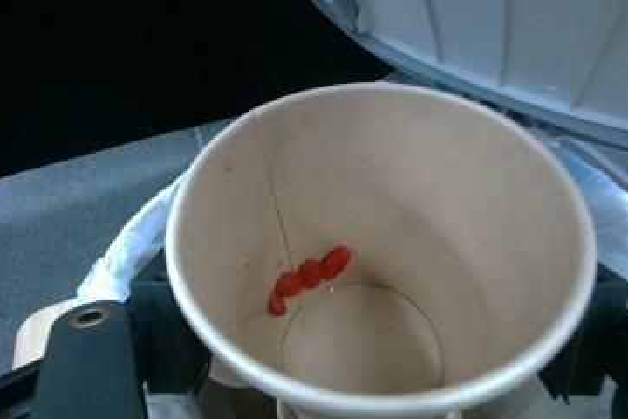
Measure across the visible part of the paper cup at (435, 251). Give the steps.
Physical size ≈ 7.5 cm
Edges: (166, 251), (593, 251)
Apparent size = 593 − 166 = 427 px
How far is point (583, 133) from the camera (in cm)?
16.2
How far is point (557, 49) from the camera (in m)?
0.140
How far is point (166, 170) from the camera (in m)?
1.388
